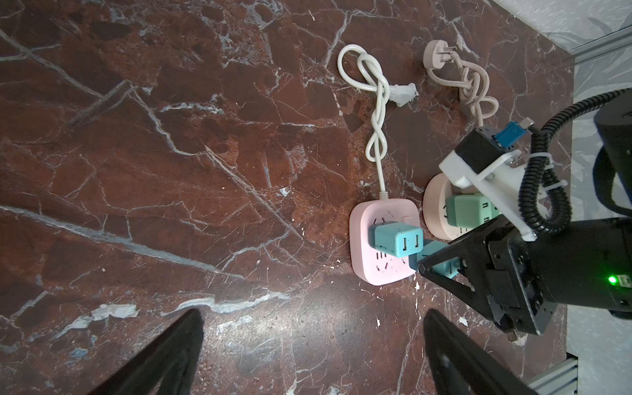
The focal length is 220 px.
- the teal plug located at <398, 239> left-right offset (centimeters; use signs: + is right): 8.8
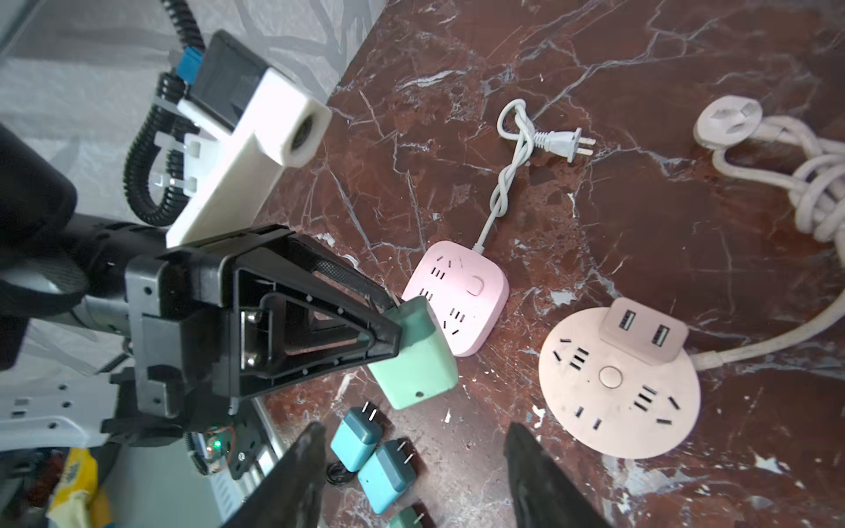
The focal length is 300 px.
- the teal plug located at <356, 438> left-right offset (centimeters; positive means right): -5.6
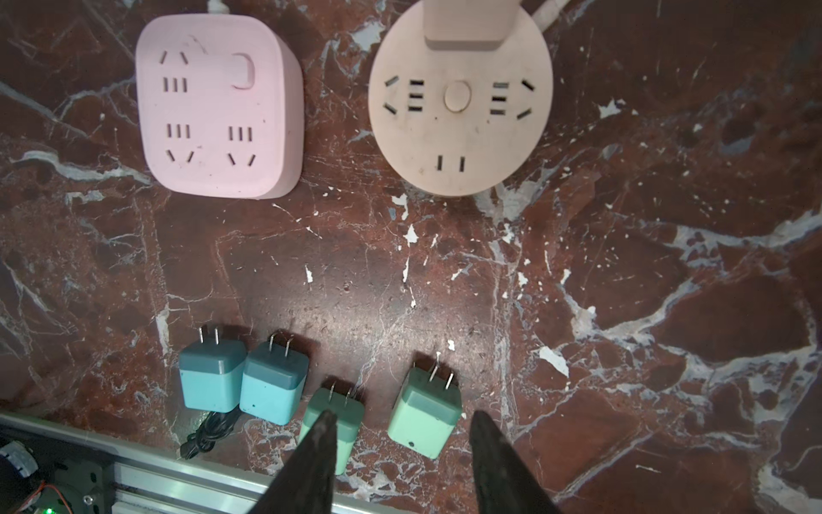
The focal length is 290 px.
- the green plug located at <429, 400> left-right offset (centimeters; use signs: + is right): 2.2
